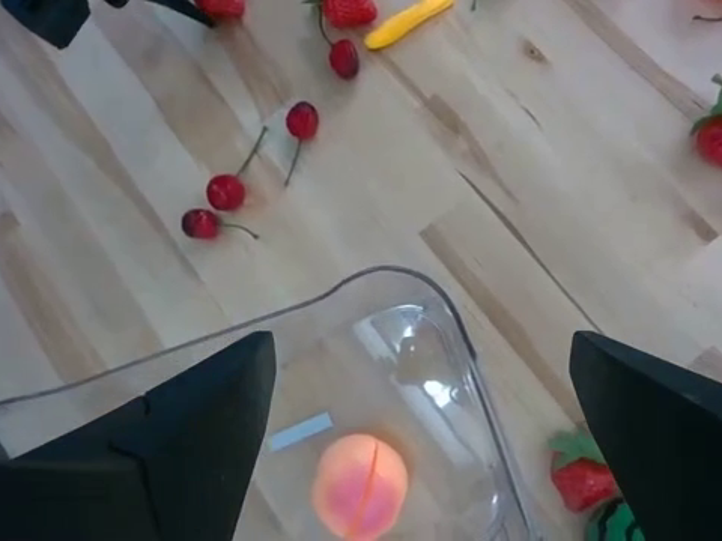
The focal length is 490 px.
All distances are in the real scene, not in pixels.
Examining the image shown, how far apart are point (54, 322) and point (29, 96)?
0.177m

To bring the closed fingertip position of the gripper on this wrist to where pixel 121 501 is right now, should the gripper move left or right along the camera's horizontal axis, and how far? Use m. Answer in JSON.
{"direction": "left", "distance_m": 0.043}

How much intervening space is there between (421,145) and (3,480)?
0.295 metres

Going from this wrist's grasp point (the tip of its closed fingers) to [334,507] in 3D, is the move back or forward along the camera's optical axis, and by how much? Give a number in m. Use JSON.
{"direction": "forward", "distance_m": 0.150}

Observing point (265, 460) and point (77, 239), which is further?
point (77, 239)

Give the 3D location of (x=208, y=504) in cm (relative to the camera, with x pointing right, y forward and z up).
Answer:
(-2.3, 7.5, -3.5)

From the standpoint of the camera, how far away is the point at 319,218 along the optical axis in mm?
321

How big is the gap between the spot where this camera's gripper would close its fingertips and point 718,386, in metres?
0.052

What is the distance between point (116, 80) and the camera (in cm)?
37.1

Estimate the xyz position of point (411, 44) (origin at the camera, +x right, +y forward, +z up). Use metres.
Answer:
(0.034, 0.320, 0.149)

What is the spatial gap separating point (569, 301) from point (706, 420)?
0.741ft

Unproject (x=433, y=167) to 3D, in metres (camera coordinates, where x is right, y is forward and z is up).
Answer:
(0.046, 0.307, 0.065)

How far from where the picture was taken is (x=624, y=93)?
0.285 m

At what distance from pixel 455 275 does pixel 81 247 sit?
0.265m

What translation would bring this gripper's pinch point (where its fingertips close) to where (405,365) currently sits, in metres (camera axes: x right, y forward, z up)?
(0.010, 0.190, -0.040)

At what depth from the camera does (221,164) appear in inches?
13.46

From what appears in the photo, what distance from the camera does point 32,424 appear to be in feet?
1.160

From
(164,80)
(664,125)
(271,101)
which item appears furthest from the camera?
(164,80)

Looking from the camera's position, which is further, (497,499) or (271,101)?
(271,101)

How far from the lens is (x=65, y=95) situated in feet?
1.247

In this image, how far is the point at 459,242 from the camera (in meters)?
0.299

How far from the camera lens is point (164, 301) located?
0.340 meters

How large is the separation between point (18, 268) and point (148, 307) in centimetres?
11.2

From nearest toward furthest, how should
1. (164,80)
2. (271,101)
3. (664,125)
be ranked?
(664,125) < (271,101) < (164,80)

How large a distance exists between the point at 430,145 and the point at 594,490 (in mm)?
217

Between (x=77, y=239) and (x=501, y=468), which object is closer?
(x=501, y=468)

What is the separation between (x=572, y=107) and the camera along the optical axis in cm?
29.1
